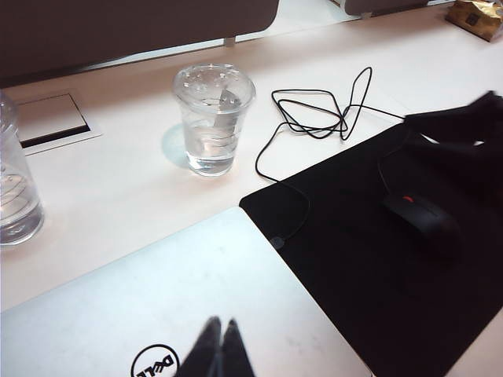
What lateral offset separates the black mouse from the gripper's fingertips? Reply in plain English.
The sideways correction needed to align the end effector with the black mouse is 22.9 centimeters right.
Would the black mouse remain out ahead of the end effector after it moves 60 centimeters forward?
No
